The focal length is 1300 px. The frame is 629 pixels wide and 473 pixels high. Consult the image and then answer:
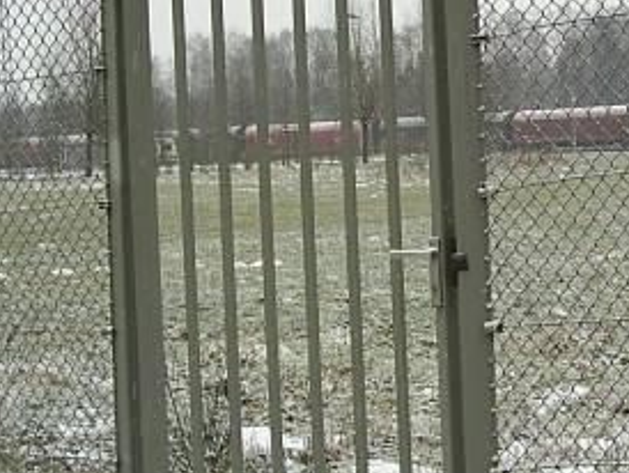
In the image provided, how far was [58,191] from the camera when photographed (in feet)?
18.2

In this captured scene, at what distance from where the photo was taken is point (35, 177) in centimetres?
560

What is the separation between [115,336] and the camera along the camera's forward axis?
5.27 metres

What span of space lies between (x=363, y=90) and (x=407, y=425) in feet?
4.17

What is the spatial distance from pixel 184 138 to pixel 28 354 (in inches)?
139

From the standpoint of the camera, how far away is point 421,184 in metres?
4.92

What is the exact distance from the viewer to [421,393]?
8.07m

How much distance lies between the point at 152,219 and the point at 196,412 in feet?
2.71

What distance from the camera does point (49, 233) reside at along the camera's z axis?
223 inches

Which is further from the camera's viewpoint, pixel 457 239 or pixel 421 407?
pixel 421 407

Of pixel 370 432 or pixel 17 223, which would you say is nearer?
pixel 17 223

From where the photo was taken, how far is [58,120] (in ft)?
18.0

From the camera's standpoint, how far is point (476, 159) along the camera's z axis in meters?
4.47

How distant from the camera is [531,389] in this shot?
7.78 m

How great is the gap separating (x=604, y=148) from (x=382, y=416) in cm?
391

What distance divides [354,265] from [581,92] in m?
0.98

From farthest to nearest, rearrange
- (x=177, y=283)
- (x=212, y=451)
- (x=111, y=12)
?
1. (x=177, y=283)
2. (x=212, y=451)
3. (x=111, y=12)

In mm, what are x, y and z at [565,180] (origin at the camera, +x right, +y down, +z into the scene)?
(821, -183, 4210)

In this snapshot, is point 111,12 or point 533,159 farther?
point 111,12

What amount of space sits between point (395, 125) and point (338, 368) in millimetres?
4898

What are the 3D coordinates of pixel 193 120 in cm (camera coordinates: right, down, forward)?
(-47, -46, 518)

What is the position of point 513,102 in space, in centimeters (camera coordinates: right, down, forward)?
(68, -46, 441)

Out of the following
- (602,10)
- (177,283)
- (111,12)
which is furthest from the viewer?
(177,283)
